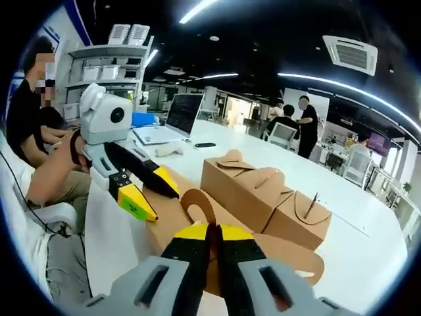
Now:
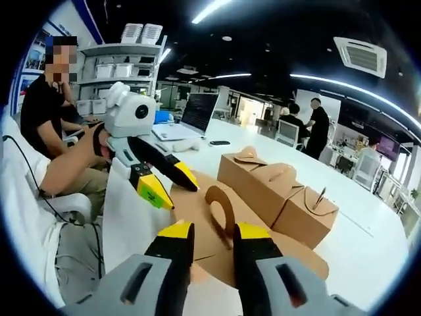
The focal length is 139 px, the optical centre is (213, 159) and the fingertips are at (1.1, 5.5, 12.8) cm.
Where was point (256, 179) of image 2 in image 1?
[240, 186]
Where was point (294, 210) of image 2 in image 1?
[283, 219]
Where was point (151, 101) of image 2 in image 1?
[128, 103]
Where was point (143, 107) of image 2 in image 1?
[119, 110]
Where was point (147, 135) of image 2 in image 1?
[125, 140]
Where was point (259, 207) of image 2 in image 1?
[245, 215]
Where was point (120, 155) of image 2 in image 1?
[96, 164]
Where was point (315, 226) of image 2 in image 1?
[307, 236]
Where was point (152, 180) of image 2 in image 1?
[132, 190]
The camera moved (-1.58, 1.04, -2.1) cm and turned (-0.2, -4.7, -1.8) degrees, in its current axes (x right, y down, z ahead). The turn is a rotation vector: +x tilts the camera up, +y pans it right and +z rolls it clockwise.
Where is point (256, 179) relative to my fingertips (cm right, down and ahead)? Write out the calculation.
In image 1: (240, 186)
Lens distortion: small
Without the rotation = (240, 186) rotated by (0.2, 4.7, 1.8) degrees = (251, 187)
Shift in y = 187 - 179 = 8 px, too small to triangulate
Depth by eye ~ 25.2 cm
Right of the camera ~ 8.1 cm
Down from the camera ~ 3.8 cm
From the fingertips = (right, down, depth) - fingertips = (8.1, 3.8, 25.2) - (1.1, 5.5, 12.8) = (7.0, -1.7, 12.4) cm
Would the fingertips close on that exact spot? no
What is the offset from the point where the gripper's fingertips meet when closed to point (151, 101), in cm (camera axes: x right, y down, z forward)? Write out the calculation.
In image 1: (128, 103)
Lens distortion: too large to triangulate
Depth by eye ~ 17.9 cm
Right of the camera ~ -9.3 cm
Down from the camera ~ -8.7 cm
From the fingertips = (right, down, depth) - fingertips = (-9.3, -8.7, 17.9) - (1.1, 5.5, 12.8) = (-10.4, -14.2, 5.1) cm
Would the fingertips close on that exact spot? no
